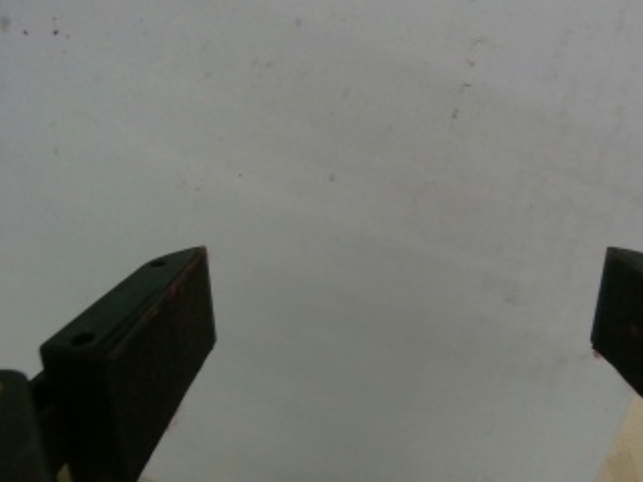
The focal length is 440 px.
Query: Is the surface at (286, 177) at less than 7.9 cm from the camera? True or false?
Result: false
Query: What is the distance between the camera and the surface at (147, 85)? Use a full sentence.
Result: From where the picture was taken, the surface at (147, 85) is about 19.0 cm away.
Query: How much deeper does the surface at (244, 386) sit in the image than the surface at (398, 151)? Use a full sentence.
Result: Measured from the camera, the surface at (244, 386) sits behind the surface at (398, 151) by 2.8 cm.
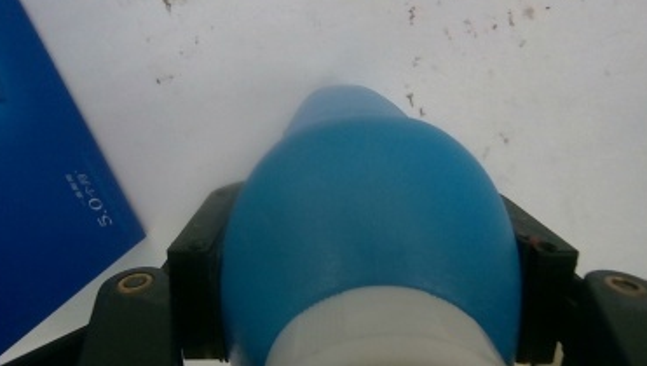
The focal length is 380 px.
Query: Is the surface at (307, 79) at less than 52 cm from the camera? True or false?
Result: true
Query: What is the distance between the camera and the surface at (4, 105)? Use a full sentence.
Result: From where the picture was taken, the surface at (4, 105) is about 16.6 cm away.
